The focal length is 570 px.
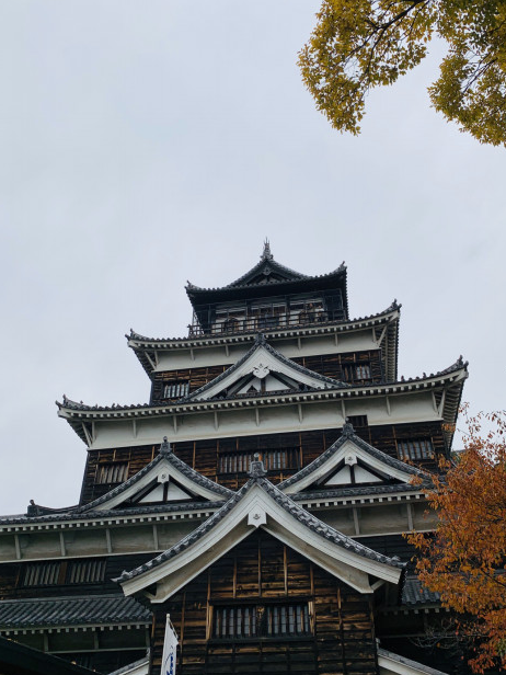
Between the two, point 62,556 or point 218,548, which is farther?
point 62,556

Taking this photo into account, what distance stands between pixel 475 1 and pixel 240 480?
1901 cm

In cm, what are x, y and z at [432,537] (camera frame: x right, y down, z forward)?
(550, 614, 1730)

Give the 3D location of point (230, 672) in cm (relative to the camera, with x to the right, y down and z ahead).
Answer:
(-50, 748, 1257)

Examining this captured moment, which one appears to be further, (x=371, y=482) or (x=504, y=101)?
(x=371, y=482)

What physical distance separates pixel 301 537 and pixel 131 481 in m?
9.64

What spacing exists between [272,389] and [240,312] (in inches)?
311

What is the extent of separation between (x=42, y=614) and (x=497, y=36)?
18453 mm

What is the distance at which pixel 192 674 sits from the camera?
12677 mm

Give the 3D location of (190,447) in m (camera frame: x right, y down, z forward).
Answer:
(-2.71, 4.75, 24.44)

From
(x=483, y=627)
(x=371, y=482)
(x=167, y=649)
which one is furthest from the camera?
(x=371, y=482)

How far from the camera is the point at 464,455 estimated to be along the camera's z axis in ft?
64.4

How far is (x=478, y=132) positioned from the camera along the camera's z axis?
888cm

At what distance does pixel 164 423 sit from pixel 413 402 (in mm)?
10740

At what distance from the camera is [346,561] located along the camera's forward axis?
12.6 metres

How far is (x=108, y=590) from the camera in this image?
743 inches

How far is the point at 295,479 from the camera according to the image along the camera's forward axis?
19359 mm

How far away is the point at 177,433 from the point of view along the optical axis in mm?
24922

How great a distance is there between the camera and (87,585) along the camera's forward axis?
19.0 metres

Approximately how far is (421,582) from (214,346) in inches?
638

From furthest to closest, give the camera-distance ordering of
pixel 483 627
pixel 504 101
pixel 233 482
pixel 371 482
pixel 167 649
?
pixel 233 482
pixel 371 482
pixel 483 627
pixel 504 101
pixel 167 649

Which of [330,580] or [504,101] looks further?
[330,580]

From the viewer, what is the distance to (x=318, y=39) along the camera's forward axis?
8.20 metres
